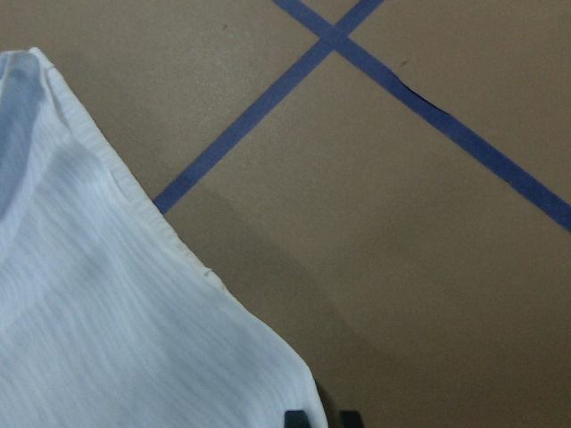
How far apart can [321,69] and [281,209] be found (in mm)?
79

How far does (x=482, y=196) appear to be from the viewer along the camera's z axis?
18.7 centimetres

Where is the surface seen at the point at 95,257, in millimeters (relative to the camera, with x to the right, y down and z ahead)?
(-94, 22, 203)

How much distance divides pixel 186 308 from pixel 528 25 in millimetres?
217

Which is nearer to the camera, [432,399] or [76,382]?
[432,399]

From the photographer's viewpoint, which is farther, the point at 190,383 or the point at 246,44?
the point at 246,44

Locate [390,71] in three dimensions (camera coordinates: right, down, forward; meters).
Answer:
(0.053, -0.072, 0.210)

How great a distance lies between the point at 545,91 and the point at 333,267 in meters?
0.131

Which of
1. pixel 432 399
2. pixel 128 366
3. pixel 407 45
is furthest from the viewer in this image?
pixel 407 45

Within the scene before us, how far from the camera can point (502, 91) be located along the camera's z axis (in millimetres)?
198

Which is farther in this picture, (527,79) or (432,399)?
(527,79)

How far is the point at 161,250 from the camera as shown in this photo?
0.643 ft

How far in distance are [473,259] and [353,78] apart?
0.106 meters

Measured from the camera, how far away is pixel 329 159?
0.203 meters

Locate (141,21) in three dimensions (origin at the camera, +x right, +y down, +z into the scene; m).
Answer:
(-0.085, -0.112, 0.242)

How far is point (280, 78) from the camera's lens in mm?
219

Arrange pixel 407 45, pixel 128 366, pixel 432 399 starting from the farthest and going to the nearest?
pixel 407 45
pixel 128 366
pixel 432 399

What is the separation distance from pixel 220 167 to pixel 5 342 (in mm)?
135

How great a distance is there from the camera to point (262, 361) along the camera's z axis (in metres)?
0.179

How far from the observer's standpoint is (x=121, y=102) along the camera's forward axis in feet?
0.755

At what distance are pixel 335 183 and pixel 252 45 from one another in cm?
9.2

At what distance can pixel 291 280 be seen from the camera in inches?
7.52

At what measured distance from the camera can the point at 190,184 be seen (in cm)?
21.1
